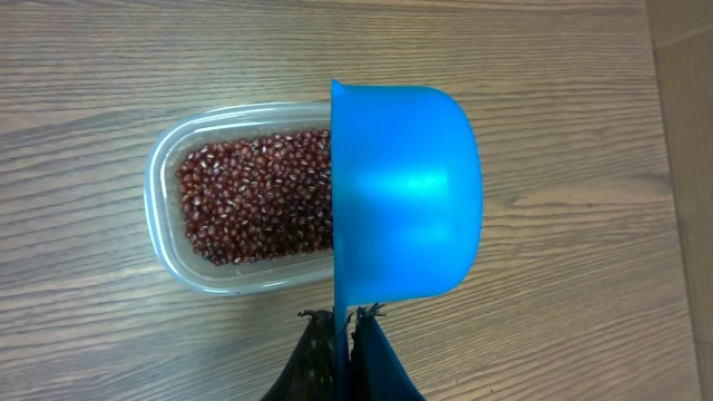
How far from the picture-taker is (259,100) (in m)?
0.30

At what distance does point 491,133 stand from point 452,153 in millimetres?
309

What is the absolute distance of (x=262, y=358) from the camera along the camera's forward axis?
0.30 metres

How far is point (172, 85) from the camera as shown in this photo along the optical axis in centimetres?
28.1

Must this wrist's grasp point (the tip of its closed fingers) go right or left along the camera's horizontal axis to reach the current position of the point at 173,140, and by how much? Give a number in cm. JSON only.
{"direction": "left", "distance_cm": 10.8}

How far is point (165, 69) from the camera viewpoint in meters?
0.28

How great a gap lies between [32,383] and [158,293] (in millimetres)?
95

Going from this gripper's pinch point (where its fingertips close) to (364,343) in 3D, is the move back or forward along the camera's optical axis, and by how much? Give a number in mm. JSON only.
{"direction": "back", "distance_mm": 22}

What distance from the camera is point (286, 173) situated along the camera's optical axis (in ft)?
0.91

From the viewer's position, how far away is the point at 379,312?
1.077 ft

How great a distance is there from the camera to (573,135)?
408 millimetres

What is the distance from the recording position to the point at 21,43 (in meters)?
0.25

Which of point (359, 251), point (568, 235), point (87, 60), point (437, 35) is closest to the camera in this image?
point (359, 251)

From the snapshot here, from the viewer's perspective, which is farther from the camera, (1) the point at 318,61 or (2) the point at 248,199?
(1) the point at 318,61

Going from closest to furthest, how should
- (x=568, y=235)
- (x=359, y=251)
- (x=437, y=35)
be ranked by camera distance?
(x=359, y=251) < (x=437, y=35) < (x=568, y=235)

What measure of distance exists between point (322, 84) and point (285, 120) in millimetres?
90

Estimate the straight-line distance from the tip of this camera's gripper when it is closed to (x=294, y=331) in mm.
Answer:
229

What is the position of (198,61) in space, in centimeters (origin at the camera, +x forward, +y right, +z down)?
(28.7, -12.4, -11.0)

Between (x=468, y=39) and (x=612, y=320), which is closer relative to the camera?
(x=468, y=39)

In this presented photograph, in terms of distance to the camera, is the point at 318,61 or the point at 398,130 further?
the point at 318,61

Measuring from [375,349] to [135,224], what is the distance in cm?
26.1

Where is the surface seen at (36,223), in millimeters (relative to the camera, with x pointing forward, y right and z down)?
(251, -223, 17)

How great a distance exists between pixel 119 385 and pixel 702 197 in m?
0.64

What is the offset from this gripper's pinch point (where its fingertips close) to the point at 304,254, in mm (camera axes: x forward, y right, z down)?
(169, -35, 6)

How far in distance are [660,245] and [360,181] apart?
1.726 feet

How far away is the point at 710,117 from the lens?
0.42 m

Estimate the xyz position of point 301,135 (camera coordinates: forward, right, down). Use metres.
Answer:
(0.270, -0.039, -0.047)
